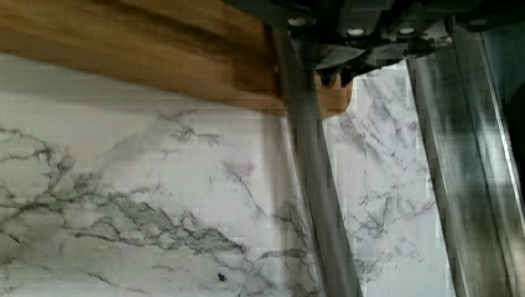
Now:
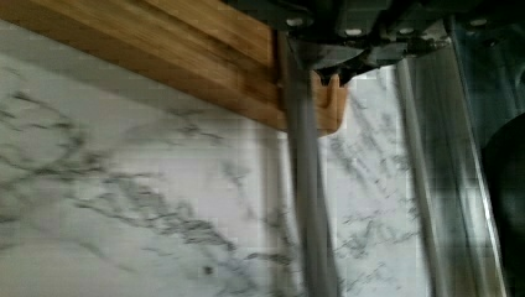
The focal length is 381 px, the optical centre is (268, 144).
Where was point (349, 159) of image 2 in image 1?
[362, 134]
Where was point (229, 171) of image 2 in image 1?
[232, 171]
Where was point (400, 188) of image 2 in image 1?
[418, 157]
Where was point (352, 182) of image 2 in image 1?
[366, 159]
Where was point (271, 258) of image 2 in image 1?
[286, 253]
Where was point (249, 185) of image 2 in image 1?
[255, 181]
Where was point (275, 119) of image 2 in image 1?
[275, 109]
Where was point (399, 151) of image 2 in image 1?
[415, 117]
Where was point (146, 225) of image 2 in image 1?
[151, 243]
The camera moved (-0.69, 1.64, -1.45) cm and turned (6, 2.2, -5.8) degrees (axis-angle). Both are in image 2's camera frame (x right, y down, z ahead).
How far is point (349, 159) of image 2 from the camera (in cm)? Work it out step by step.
Same point in image 1: (362, 134)
Lens distortion: small
With the camera's turn undone = (362, 134) rotated by (-6, -2.2, 5.8) degrees = (345, 183)
Shift in y = 183 - 159 = 24 px
Pixels from centre = 183 - 144 = 39 px
Depth = (focal length × move down - pixels from centre × move ahead) / shift = (381 × 1.64 - 39 × (-1.45)) / 24 = (624.84 - (-56.55)) / 24 = 681.39 / 24 = 28.4 cm
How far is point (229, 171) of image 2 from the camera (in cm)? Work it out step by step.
Same point in image 1: (232, 171)
Lens distortion: small
With the camera's turn undone = (232, 171) rotated by (-6, -2.2, 5.8) degrees = (212, 207)
Shift in y = 207 - 171 = 36 px
Pixels from centre = 207 - 144 = 63 px
Depth = (focal length × move down - pixels from centre × move ahead) / shift = (381 × 1.64 - 63 × (-1.45)) / 36 = (624.84 - (-91.35)) / 36 = 716.19 / 36 = 19.9 cm
